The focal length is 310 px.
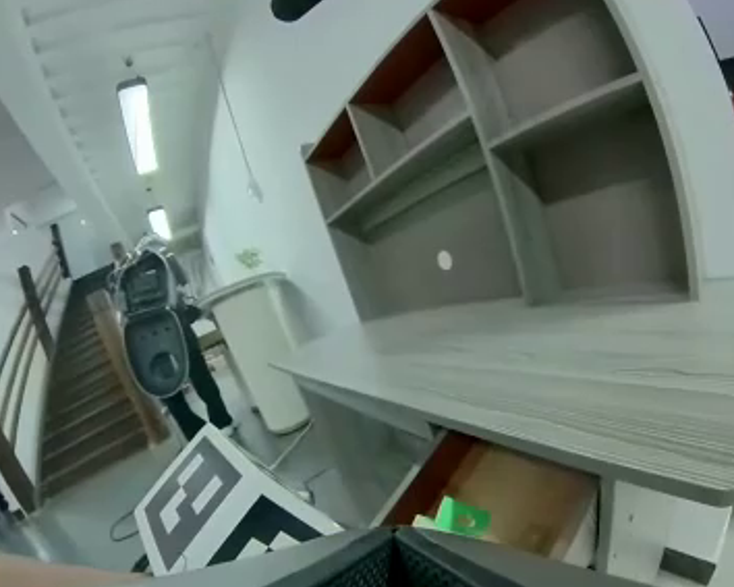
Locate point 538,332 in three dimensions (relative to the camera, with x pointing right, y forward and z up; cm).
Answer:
(20.9, 34.7, -4.2)

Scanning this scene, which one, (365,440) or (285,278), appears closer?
(365,440)

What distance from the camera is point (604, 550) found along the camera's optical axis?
0.519 feet

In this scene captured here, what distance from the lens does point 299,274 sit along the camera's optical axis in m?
1.628

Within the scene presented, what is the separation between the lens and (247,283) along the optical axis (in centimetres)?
136.5

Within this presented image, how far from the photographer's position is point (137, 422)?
2176 millimetres

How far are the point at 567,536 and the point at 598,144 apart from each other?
54.4 centimetres

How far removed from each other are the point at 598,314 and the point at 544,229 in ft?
0.762

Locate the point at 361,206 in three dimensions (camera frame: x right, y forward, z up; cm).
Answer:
(-1.6, 87.3, 23.9)

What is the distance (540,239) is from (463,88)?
281mm

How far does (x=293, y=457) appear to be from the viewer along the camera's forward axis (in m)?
1.124

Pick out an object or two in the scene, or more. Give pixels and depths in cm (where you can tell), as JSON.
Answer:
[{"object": "drawer", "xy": [529, 498], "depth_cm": 23.1}, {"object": "staircase", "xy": [88, 380]}]

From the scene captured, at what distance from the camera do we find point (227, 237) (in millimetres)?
2775

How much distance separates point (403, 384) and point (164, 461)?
7.125 ft

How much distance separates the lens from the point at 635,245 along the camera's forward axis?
40.1 centimetres

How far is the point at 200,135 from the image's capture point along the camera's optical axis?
8.489ft

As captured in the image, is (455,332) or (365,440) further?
(365,440)

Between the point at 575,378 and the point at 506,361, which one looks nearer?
the point at 575,378
